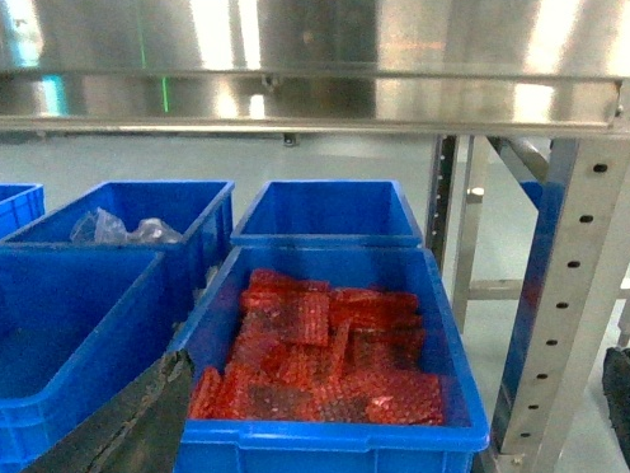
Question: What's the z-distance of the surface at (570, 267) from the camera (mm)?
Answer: 477 mm

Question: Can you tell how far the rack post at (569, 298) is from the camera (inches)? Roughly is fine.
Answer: 19 in

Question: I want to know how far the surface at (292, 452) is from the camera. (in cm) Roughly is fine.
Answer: 48 cm

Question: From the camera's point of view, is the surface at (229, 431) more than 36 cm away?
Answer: yes

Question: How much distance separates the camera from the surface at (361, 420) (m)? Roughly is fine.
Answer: 0.59 m

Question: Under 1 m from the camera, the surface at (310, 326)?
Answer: yes

